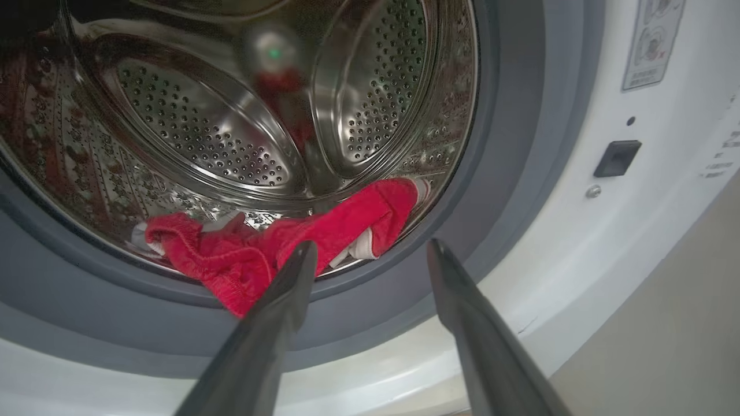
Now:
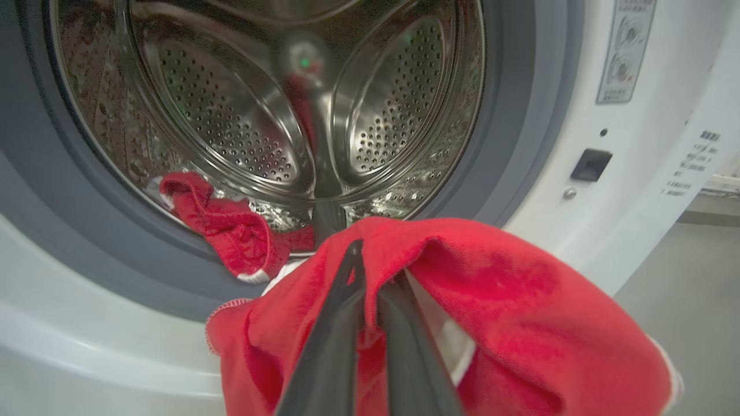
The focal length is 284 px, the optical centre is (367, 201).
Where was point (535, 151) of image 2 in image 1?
[551, 157]
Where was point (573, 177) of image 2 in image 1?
[597, 174]
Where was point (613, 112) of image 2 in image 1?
[642, 97]
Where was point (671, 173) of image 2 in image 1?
[711, 156]
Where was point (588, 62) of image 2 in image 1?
[613, 45]
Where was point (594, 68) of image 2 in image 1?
[619, 51]
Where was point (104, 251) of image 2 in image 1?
[91, 332]
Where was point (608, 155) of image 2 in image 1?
[636, 144]
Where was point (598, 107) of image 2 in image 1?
[624, 94]
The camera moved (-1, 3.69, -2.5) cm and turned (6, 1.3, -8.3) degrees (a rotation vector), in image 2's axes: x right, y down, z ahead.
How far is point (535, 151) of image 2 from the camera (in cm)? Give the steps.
In image 1: (551, 157)
Lens distortion: small
With the camera's turn undone = (551, 157) rotated by (-6, -1.3, 8.3) degrees = (543, 213)
Disparity in y = 213 - 151 = 62 px
Pixels from centre = 213 - 201 = 12 px
Depth = (focal length * move down - pixels from centre * move ahead) / disparity = (284 * 3.69 - 12 * (-2.5)) / 62 = (1047.96 - (-30)) / 62 = 1077.96 / 62 = 17.4 cm
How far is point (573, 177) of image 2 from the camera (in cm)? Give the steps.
In image 1: (597, 174)
Lens distortion: small
With the camera's turn undone = (597, 174) rotated by (-6, -1.3, 8.3) degrees = (586, 236)
Disparity in y = 236 - 177 = 59 px
Pixels from centre = 236 - 201 = 35 px
Depth = (focal length * move down - pixels from centre * move ahead) / disparity = (284 * 3.69 - 35 * (-2.5)) / 59 = (1047.96 - (-87.5)) / 59 = 1135.46 / 59 = 19.2 cm
